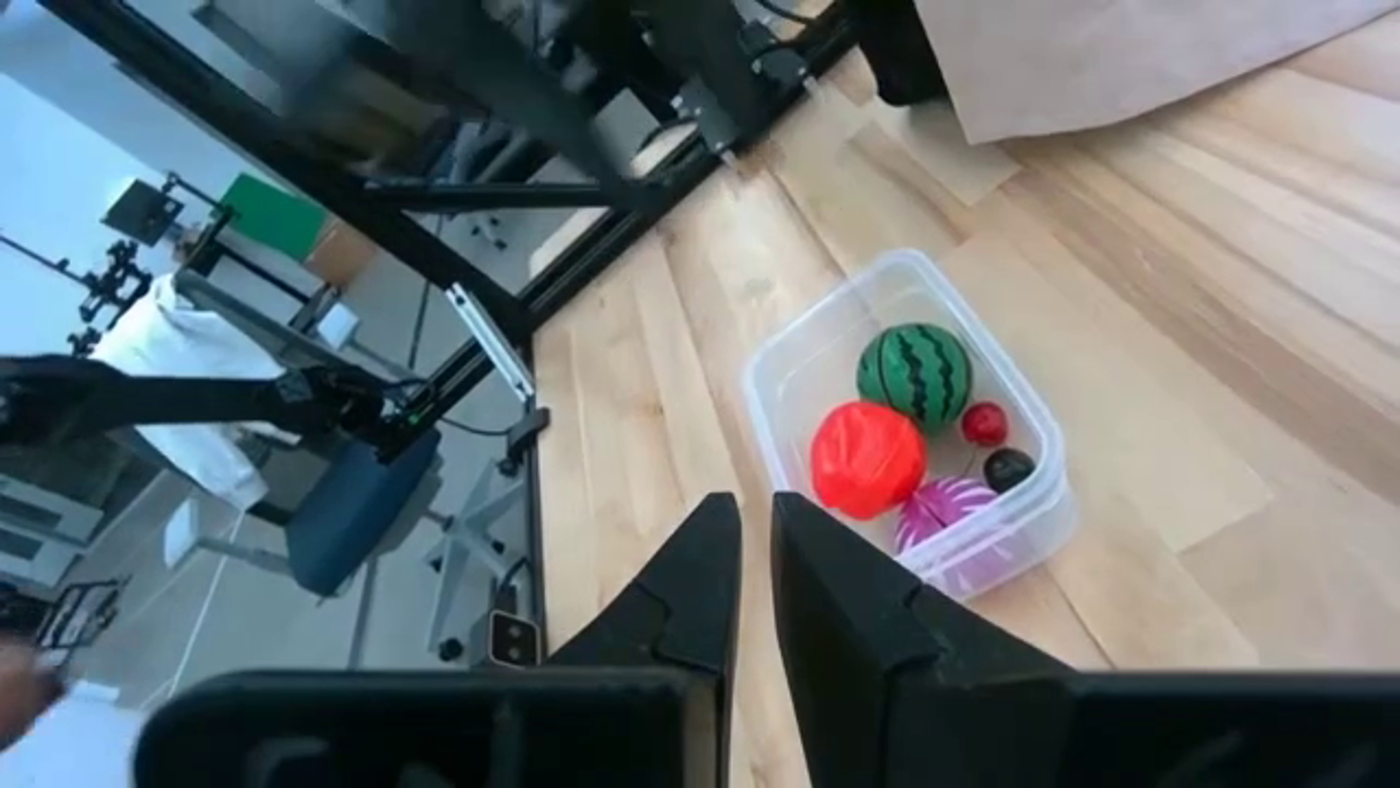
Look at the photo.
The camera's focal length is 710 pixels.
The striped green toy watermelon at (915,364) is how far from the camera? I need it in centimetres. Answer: about 36.6 centimetres
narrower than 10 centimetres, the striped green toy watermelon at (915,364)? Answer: yes
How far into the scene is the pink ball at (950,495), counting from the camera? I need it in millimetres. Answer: about 336 millimetres
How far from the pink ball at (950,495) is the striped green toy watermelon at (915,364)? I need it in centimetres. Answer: about 7.1 centimetres
